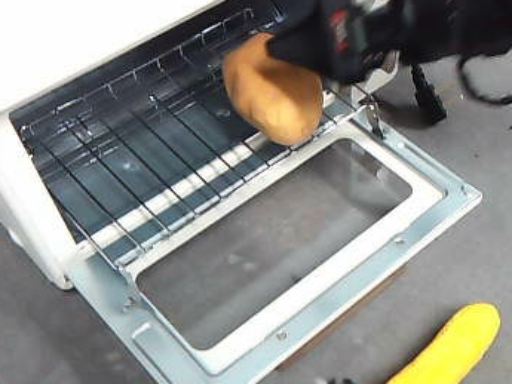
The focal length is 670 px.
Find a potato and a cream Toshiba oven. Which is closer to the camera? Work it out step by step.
Potato: at (276, 94), depth ≈ 48.4 cm
Cream Toshiba oven: at (52, 43), depth ≈ 39.0 cm
Comparison: 39.0 < 48.4
Closer: cream Toshiba oven
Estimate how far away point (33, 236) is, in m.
0.457
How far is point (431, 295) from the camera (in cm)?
54.7
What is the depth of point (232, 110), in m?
0.615
